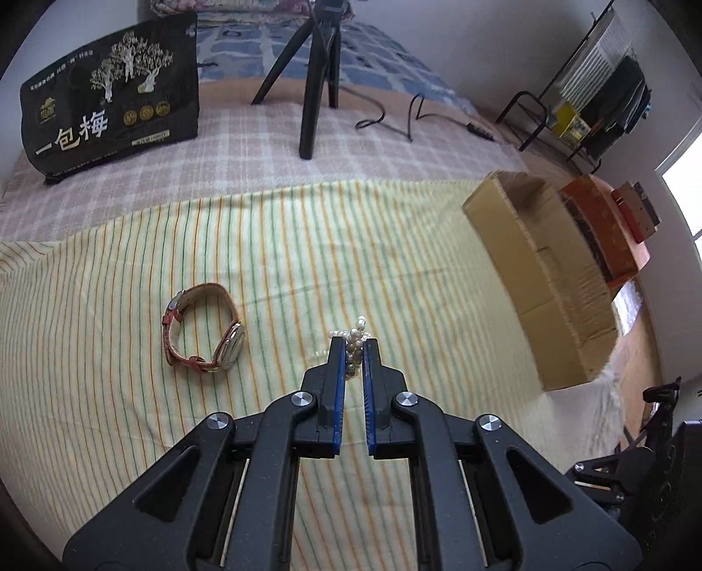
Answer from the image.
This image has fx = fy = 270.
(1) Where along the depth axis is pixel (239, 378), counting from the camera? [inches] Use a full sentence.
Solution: Looking through the camera, pixel (239, 378) is about 6.2 inches away.
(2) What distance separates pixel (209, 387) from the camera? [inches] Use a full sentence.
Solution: Measured from the camera, pixel (209, 387) is 5.8 inches away.
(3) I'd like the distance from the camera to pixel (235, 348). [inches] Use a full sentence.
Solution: The distance from the camera to pixel (235, 348) is 6.1 inches.
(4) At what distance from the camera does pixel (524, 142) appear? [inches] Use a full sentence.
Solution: Pixel (524, 142) sits 59.2 inches from the camera.
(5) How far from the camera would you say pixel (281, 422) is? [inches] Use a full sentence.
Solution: Pixel (281, 422) is at a depth of 2.6 inches.
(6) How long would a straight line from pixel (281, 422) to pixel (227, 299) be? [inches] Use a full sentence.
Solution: The 3D distance between pixel (281, 422) and pixel (227, 299) comes to 4.7 inches.
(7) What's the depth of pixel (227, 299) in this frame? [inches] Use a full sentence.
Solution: Pixel (227, 299) has a depth from the camera of 6.4 inches.
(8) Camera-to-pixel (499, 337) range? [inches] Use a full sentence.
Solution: Pixel (499, 337) sits 9.3 inches from the camera.
